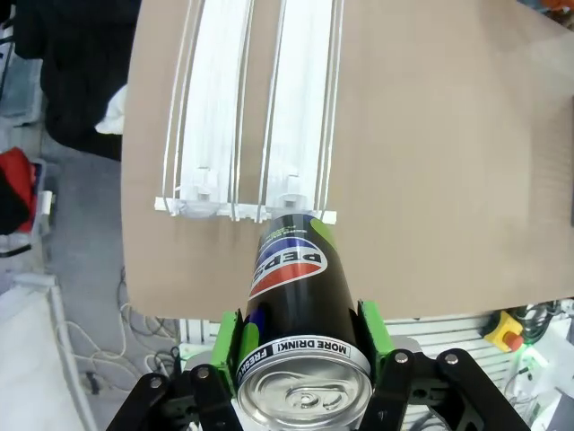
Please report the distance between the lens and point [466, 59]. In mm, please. 420 millimeters.
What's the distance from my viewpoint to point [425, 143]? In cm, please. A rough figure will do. 44 centimeters.
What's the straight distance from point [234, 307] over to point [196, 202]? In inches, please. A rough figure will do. 6 inches.
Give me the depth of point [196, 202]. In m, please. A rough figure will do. 0.42 meters.
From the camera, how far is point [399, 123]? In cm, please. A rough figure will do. 43 centimeters.
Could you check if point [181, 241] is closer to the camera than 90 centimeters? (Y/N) Y.
